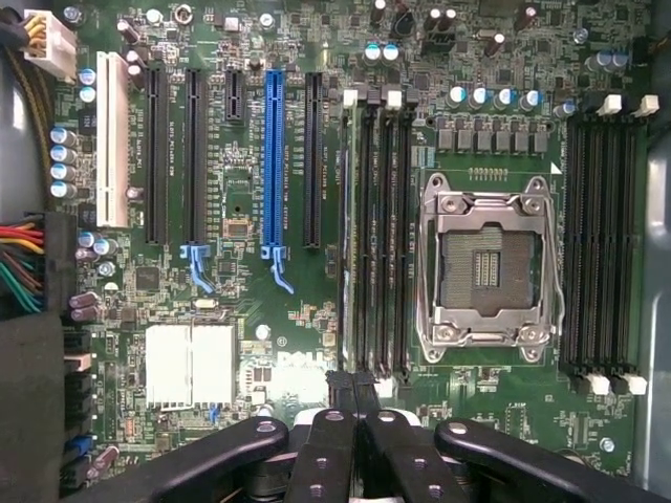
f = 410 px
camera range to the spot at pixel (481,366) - 9.1 inches
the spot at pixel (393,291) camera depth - 8.9 inches
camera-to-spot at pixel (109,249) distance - 8.5 inches
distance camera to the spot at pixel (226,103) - 8.4 inches
